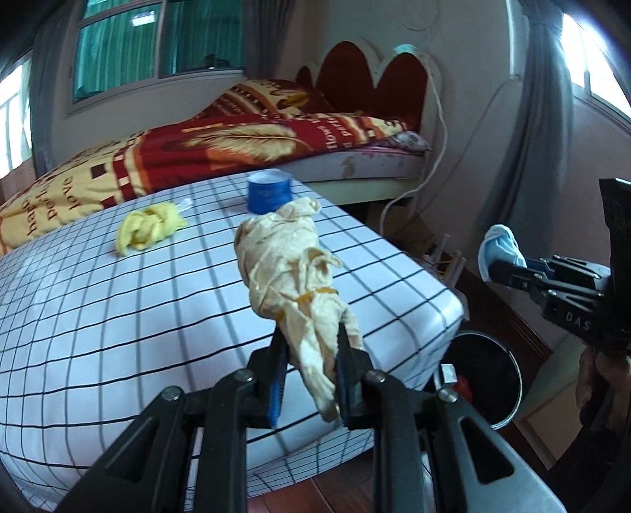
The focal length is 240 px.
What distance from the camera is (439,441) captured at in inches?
1.91

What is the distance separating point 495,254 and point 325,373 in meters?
0.17

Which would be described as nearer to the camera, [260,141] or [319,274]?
[319,274]

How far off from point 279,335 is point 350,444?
313mm

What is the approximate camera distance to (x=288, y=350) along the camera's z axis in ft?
0.32

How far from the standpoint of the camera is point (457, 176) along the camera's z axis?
2.699 feet

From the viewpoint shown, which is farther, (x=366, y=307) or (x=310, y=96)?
(x=310, y=96)

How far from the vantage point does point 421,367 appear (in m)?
0.24

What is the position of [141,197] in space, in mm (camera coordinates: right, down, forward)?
(-386, -167, 443)

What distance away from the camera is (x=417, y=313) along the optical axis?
21.3cm

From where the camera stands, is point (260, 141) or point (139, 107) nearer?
point (260, 141)

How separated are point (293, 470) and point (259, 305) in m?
0.32

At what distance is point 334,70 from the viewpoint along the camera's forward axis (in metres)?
1.17

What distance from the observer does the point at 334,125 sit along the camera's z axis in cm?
67.0

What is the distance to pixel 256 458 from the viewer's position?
132 millimetres

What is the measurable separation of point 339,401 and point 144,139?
0.99 m

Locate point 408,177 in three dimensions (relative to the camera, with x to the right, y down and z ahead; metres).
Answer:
(0.425, -0.389, 0.909)

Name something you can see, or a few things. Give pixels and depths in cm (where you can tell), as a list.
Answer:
- rubber band (306, 297)
- white checked cloth (118, 316): 19.2 cm
- yellow crumpled wad (148, 229): 27.3 cm
- blue cup (269, 194): 34.2 cm
- black trash bin (485, 379): 43.0 cm
